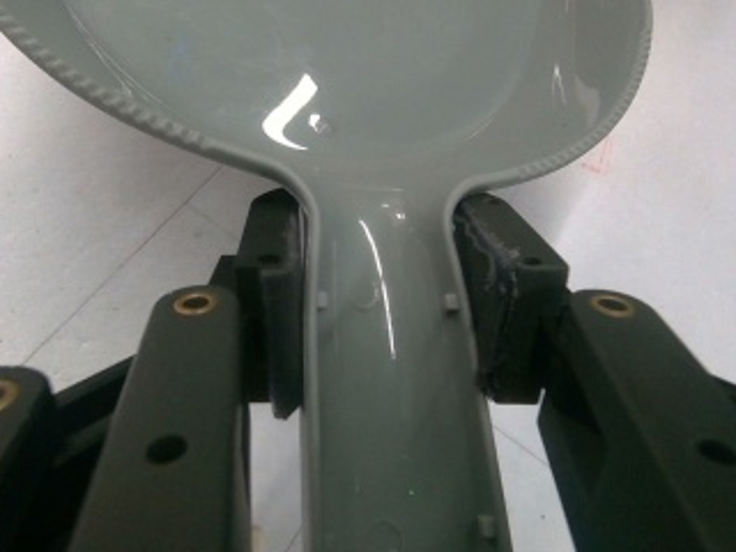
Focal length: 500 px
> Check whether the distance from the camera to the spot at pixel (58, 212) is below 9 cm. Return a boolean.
false
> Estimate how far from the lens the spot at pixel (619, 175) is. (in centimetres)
about 20.4 cm
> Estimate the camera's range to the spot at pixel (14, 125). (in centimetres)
about 16.4 cm
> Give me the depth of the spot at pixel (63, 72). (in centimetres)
about 8.7 cm
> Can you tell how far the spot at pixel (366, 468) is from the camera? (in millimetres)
about 81 mm
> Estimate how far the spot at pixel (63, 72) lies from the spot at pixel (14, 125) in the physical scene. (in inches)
about 4.1 in
